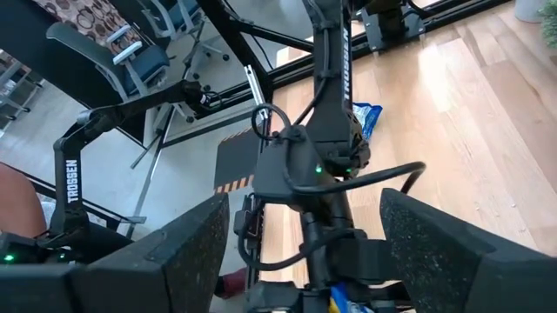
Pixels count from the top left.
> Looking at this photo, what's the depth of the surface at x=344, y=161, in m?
~0.289 m
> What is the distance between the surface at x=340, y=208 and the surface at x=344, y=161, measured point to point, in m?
~0.048 m
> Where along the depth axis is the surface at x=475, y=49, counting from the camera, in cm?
~57.1 cm
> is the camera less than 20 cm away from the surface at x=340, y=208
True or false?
false
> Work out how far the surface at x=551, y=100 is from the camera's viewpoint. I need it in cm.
~44.9 cm
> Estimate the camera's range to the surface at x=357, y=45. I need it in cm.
~73.8 cm
